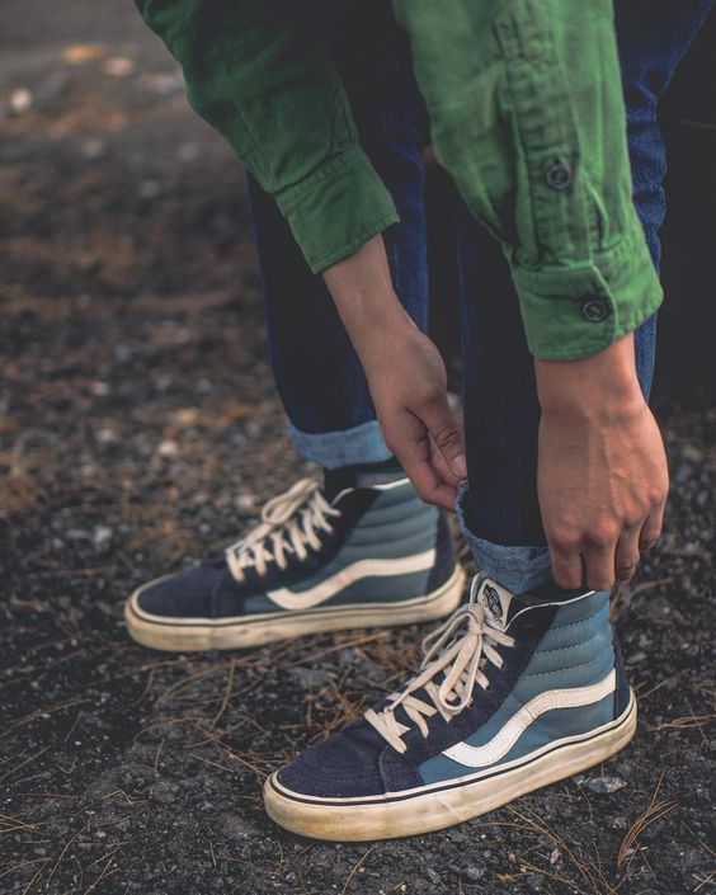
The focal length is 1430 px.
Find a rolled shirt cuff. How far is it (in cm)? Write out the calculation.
Pixel: (589, 300)
Opposite edges: (526, 333), (653, 267)
Apparent size = sqrt((653 - 526)**2 + (333 - 267)**2) = 143 px
Real size ~ 8.5 cm
Distance = focal length * real size / apparent size = 1430 * 8.5 / 143 = 85.0 cm
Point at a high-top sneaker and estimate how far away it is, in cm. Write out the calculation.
Pixel: (470, 721)
Opposite edges: (282, 825), (612, 640)
Apparent size = sqrt((612 - 282)**2 + (825 - 640)**2) = 378 px
Real size ~ 28.5 cm
Distance = focal length * real size / apparent size = 1430 * 28.5 / 378 = 107.8 cm
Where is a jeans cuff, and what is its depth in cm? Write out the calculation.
Pixel: (505, 557)
Opposite edges: (456, 510), (543, 583)
Apparent size = sqrt((543 - 456)**2 + (583 - 510)**2) = 114 px
Real size ~ 8.2 cm
Distance = focal length * real size / apparent size = 1430 * 8.2 / 114 = 102.9 cm
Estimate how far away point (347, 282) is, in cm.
101.9
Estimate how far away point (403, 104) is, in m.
1.16
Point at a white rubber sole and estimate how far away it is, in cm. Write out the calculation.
Pixel: (444, 792)
Opposite edges: (277, 823), (630, 739)
Apparent size = sqrt((630 - 277)**2 + (823 - 739)**2) = 363 px
Real size ~ 27.0 cm
Distance = focal length * real size / apparent size = 1430 * 27.0 / 363 = 106.4 cm
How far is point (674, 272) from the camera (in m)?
1.54
